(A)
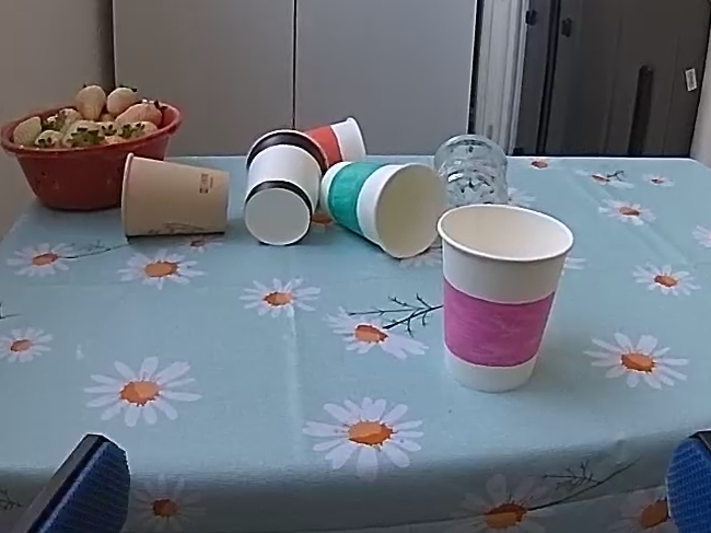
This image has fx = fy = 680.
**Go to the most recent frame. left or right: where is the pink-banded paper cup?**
right

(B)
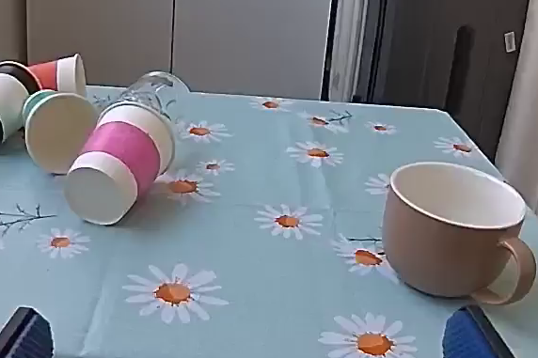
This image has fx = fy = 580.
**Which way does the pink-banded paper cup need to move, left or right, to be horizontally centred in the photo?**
right

